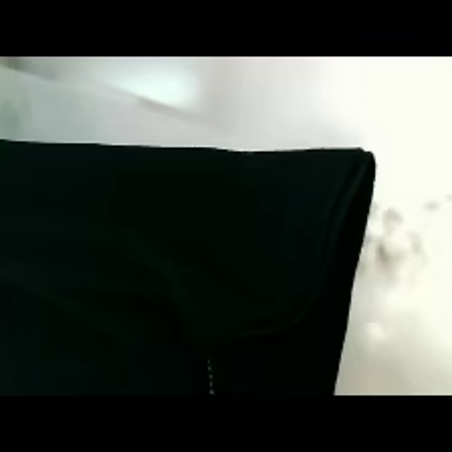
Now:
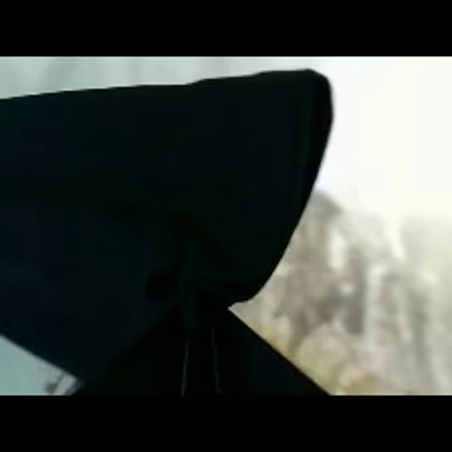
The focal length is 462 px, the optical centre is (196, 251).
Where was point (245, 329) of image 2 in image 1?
on the gripper
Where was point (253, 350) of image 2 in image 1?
on the gripper
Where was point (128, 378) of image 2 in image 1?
on the gripper
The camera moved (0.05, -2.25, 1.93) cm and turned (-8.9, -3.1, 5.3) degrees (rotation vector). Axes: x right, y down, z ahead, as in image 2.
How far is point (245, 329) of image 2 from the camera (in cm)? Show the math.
In image 1: it moves with the camera, so can't triangulate
Depth ≈ 17.0 cm
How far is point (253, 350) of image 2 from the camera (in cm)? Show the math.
In image 1: it moves with the camera, so can't triangulate
Depth ≈ 15.3 cm
